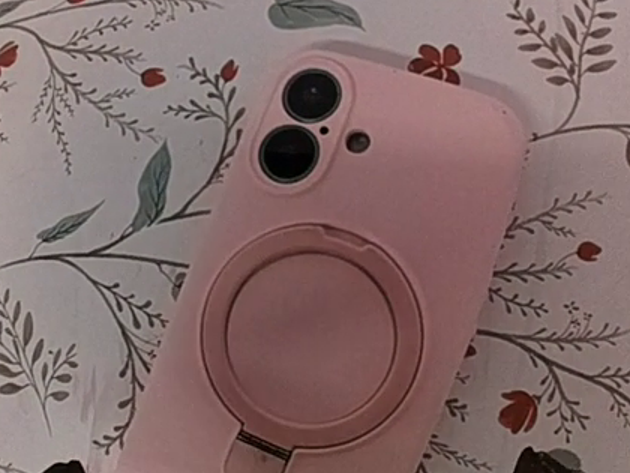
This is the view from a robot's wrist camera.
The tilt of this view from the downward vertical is 14 degrees.
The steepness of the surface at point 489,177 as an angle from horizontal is 2 degrees.
